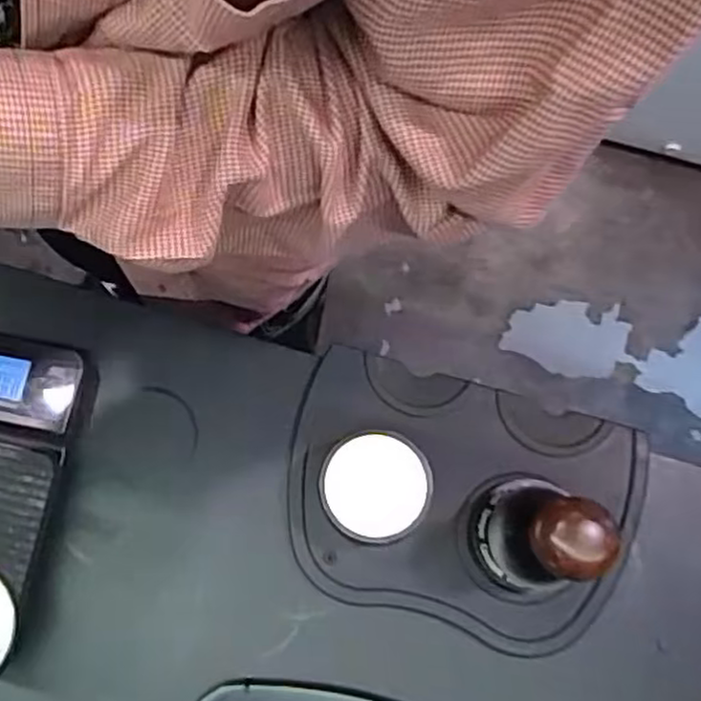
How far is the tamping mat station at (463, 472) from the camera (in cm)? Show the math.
Edge pixels: (291, 442), (632, 539)
Actual span ≈ 19.1 cm
Span in pixels = sqrt((632 - 291)^2 + (539 - 442)^2) = 355 px
Focal length ≈ 720 px
Distance from the camera = focal length * actual span / span in pixels = 720 * 19.1 / 355 = 38.7 cm
